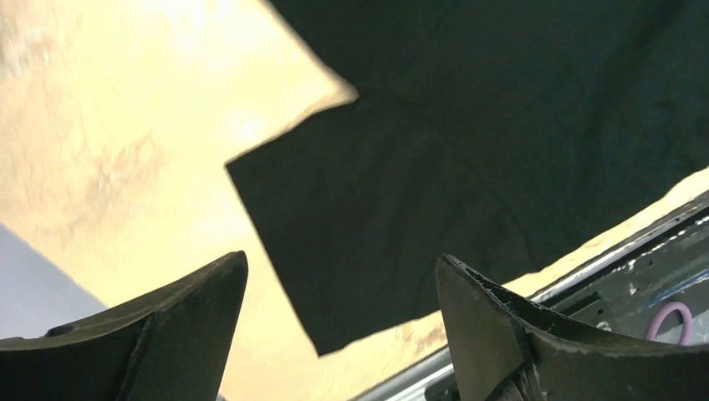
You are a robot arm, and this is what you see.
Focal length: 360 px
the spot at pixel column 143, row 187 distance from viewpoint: 24.9 centimeters
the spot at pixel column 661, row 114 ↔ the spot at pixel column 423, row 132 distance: 18.6 centimeters
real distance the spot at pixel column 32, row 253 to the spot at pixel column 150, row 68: 16.4 centimeters
